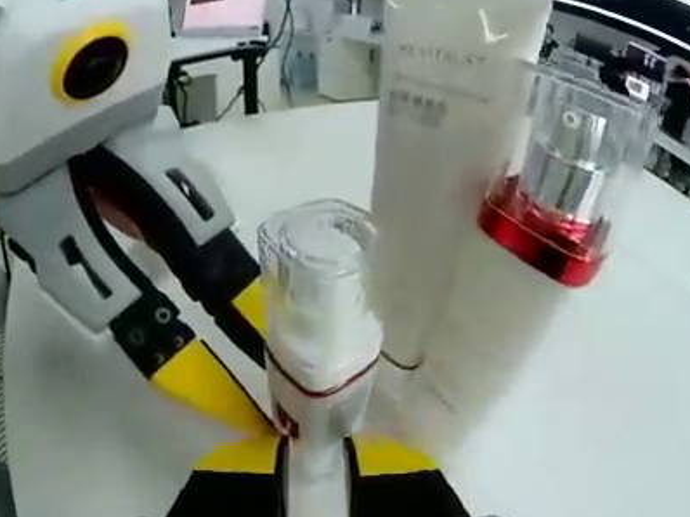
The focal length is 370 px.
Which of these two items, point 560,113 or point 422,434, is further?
point 422,434

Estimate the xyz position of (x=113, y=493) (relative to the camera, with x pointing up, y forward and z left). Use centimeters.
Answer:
(-11.0, 12.0, 10.7)

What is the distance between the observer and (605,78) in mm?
3210

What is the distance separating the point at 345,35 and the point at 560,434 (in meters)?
3.687

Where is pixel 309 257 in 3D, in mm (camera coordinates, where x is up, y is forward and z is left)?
(0, 75, 7)

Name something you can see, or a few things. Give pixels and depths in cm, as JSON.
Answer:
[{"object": "white tube", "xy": [437, 118], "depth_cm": 10.9}]

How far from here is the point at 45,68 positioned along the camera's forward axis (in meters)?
0.063

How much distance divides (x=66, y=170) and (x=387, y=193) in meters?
0.120

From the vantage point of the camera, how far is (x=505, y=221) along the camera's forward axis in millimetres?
90

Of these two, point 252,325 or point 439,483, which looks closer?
point 439,483

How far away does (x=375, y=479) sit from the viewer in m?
0.079

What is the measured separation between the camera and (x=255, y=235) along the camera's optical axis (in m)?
0.299

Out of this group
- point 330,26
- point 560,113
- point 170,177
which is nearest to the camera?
point 560,113

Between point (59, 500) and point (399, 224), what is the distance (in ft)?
0.674

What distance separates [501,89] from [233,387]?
5.01 inches

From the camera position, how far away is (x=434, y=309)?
0.138 m

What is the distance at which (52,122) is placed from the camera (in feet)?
0.257

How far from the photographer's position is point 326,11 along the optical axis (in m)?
3.211
